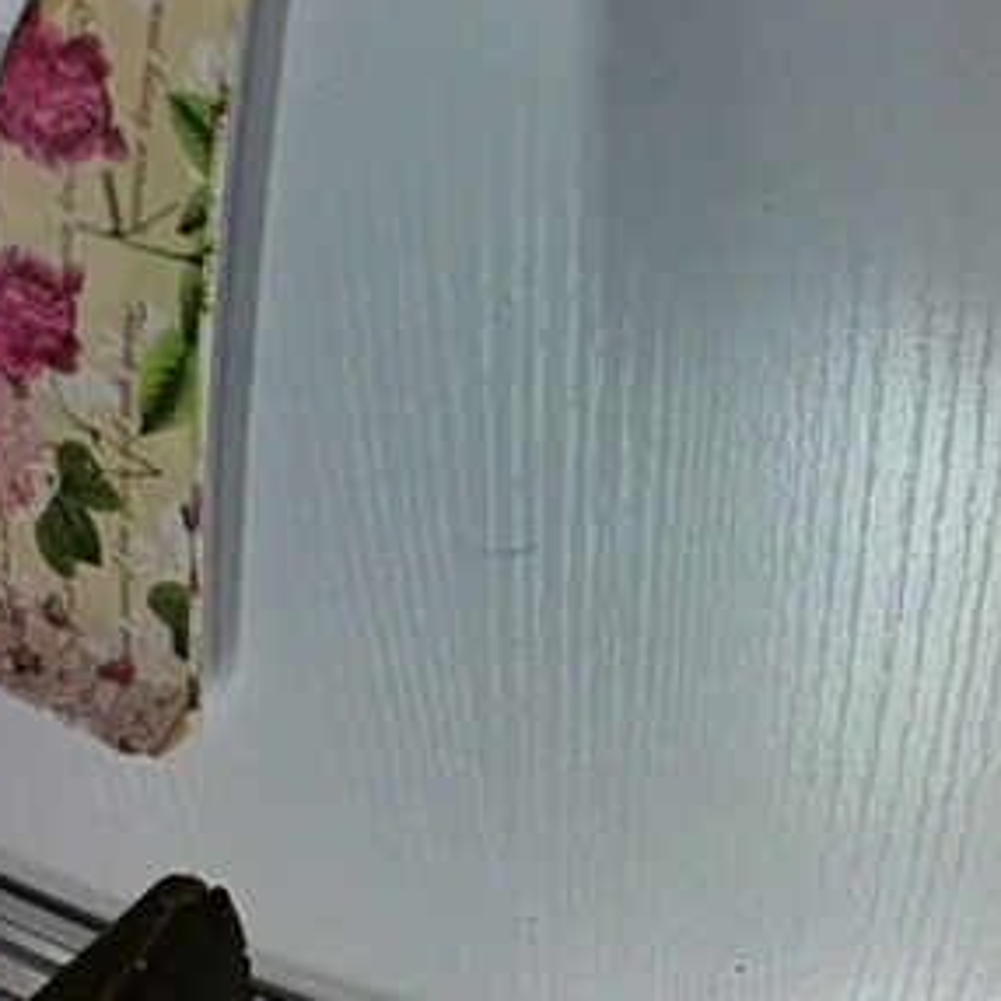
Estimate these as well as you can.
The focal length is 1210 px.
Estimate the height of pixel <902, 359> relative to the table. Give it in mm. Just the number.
0
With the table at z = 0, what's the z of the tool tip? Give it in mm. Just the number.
101
